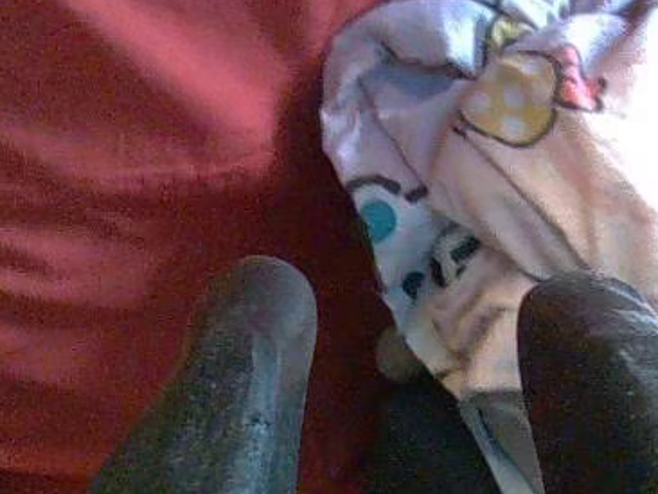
1. How far is the blanket located at 594,141 from where the picture was taken? Use a full sentence.
As far as I can tell, the blanket located at 594,141 is 37.6cm from the camera.
2. Say how far the blanket located at 594,141 is from the point at 385,279. Use a full sentence.
As the crow flies, the blanket located at 594,141 to the point at 385,279 is 15.2cm.
3. Quick one: depth of the point at 471,469? Tell me briefly.
The depth of the point at 471,469 is 53.6cm.
4. Depth of the point at 119,266 from the viewer? Use a full sentence.
Seen from the camera, the point at 119,266 lies at a depth of 43.9cm.
5. Need to know the nearer one: the point at 248,460 or the point at 71,200. Use a full sentence.
For the point at 248,460 versus the point at 71,200, closer to the camera is the point at 248,460.
6. The point at 536,40 is how far from the point at 71,200? Use a full sentence.
Going straight from the point at 71,200 to the point at 536,40 covers 28.4cm.
7. depth from camera for the point at 385,279
Use a full sentence.
The distance from the camera to the point at 385,279 is 45.7cm.
